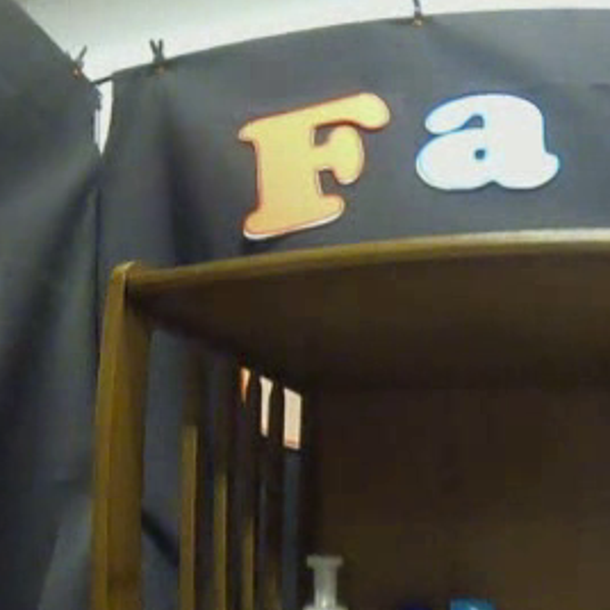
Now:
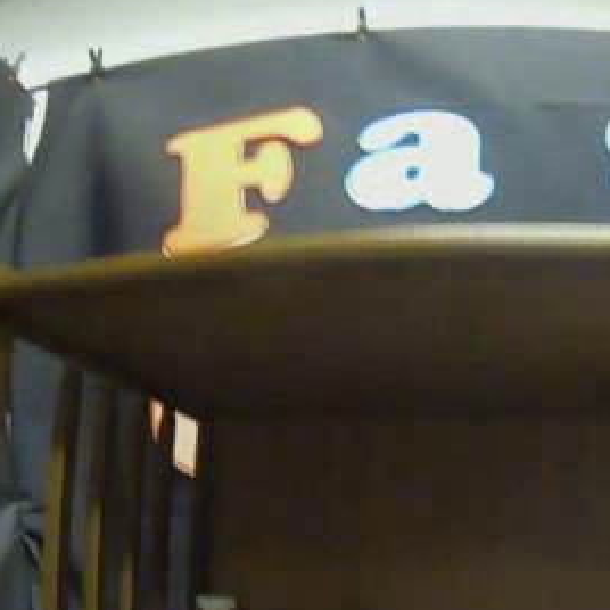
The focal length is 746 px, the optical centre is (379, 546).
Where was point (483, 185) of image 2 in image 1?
[548, 164]
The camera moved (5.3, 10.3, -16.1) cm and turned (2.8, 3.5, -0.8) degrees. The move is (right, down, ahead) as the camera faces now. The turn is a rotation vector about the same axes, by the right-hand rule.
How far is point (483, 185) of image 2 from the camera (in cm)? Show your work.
Match in image 1: (548, 164)
Lens distortion: too large to triangulate
Estimated depth ≈ 128.9 cm
